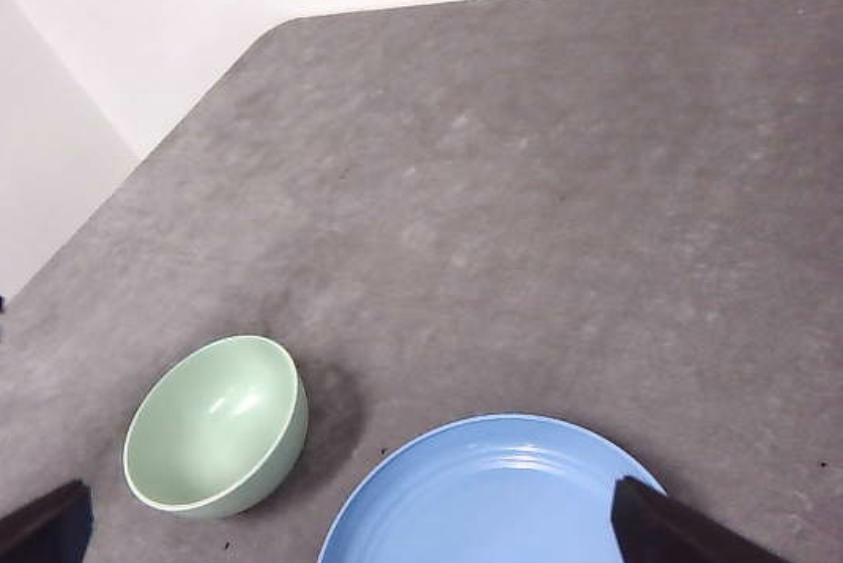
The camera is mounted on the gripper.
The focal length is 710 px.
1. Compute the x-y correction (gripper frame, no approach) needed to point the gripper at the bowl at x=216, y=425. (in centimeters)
Left by 10 cm / down by 19 cm
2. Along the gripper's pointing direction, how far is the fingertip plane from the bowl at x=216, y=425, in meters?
0.37 m
